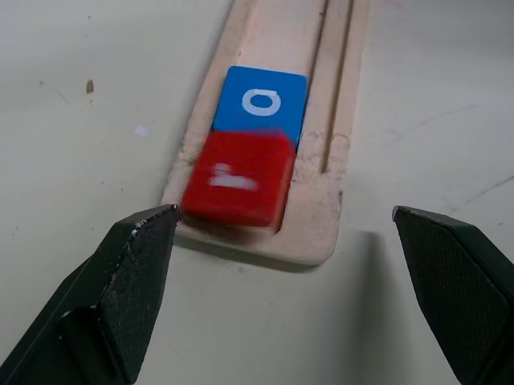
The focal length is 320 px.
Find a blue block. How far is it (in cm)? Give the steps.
Position in the image: (261, 100)
Endpoints: (222, 95), (303, 112)
Apparent span = √((303 - 222)² + (112 - 95)²) = 83 px
True span ≈ 2.9 cm
Distance = focal length × true span / apparent span = 320 × 2.9 / 83 = 11.2 cm
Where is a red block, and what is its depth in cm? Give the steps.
Position in the image: (238, 186)
Endpoints: (195, 168), (288, 186)
Apparent span = √((288 - 195)² + (186 - 168)²) = 95 px
True span ≈ 3.0 cm
Distance = focal length × true span / apparent span = 320 × 3.0 / 95 = 10.1 cm
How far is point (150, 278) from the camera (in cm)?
7.8
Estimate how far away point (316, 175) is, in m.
0.111
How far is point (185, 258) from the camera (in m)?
0.102
